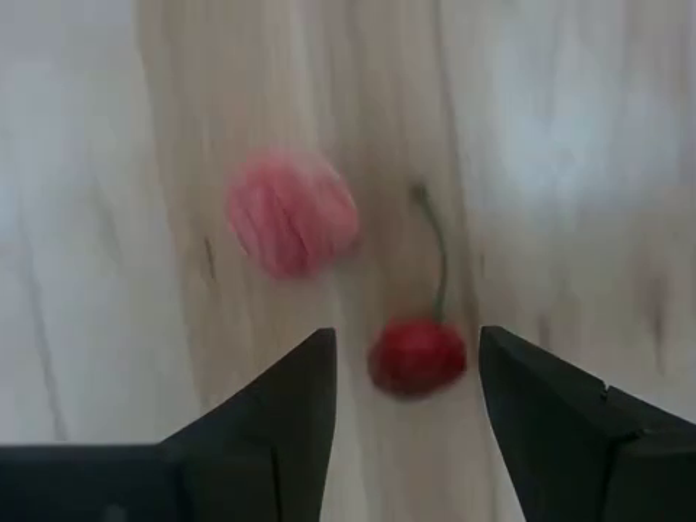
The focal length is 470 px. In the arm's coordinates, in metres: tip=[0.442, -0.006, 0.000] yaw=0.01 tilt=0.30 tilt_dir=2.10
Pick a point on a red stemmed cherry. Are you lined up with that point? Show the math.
Red stemmed cherry: pixel (416, 355)
Going straight down, the gripper lands at: (409, 340)
Gap right in the image ≈ 0.002 m
Gap up in the image ≈ -0.004 m
Image right, in the arm's axes = (cos(yaw), sin(yaw)) = (cos(0.01), sin(0.01)) = (1.000, 0.010)
Image up, in the arm's axes = (-sin(yaw), cos(yaw)) = (-0.010, 1.000)
Move = gap right × image right + gap up × image up = 0.002 × (1.000, 0.010) + (-0.004) × (-0.010, 1.000) = (0.002, -0.004) m
Goal = tip + move = (0.442, -0.006) + (0.002, -0.004) = (0.444, -0.010) m
Distance to move = √(0.002² + (-0.004)²) = 0.004 m
Lined up (within 0.02 m)? 0.004 < 0.02, so yes
